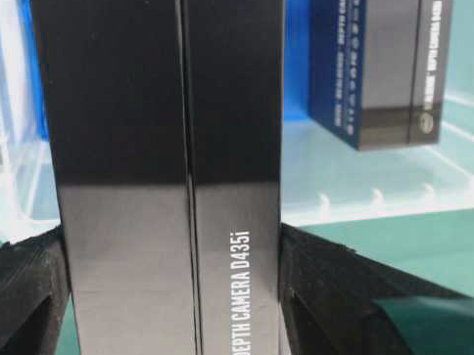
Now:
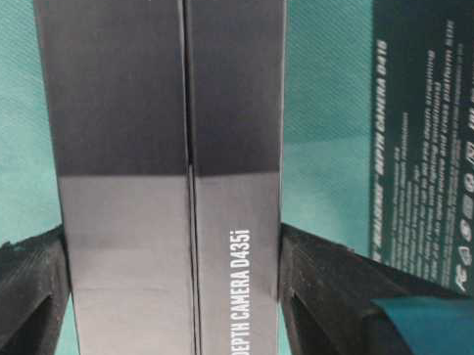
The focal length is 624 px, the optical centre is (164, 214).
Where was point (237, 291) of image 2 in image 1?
moved
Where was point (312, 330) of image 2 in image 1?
on the gripper
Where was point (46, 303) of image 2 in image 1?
on the gripper
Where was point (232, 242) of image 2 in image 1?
moved
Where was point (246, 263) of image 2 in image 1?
moved
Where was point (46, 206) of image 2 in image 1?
hidden
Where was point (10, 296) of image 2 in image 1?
on the gripper
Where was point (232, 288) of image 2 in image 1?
moved
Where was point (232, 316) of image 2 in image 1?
moved
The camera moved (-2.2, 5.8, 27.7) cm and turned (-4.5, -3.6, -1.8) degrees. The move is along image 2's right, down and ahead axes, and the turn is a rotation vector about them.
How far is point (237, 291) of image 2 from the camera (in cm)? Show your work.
In image 1: it moved, so can't triangulate
Depth by eye ≈ 15.2 cm
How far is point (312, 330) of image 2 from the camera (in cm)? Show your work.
In image 1: it moves with the camera, so can't triangulate
Depth by eye ≈ 13.7 cm
